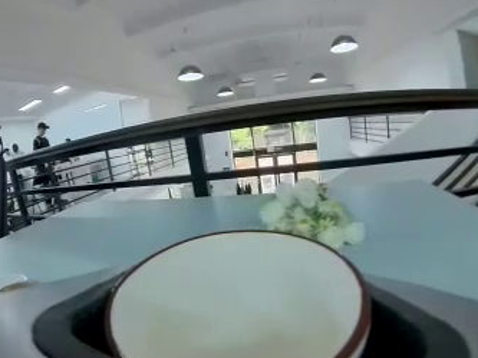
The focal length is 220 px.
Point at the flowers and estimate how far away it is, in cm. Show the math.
Position in the image: (312, 215)
Opposite edges: (272, 199), (363, 225)
Size in the image = √((363 − 272)² + (225 − 199)²) = 95 px
True size ≈ 15.0 cm
Distance from the camera = focal length × true size ÷ size in the image = 220 × 15.0 ÷ 95 = 34.7 cm
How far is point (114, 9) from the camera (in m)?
3.232
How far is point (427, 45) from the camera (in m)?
2.632
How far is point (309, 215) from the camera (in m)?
0.322
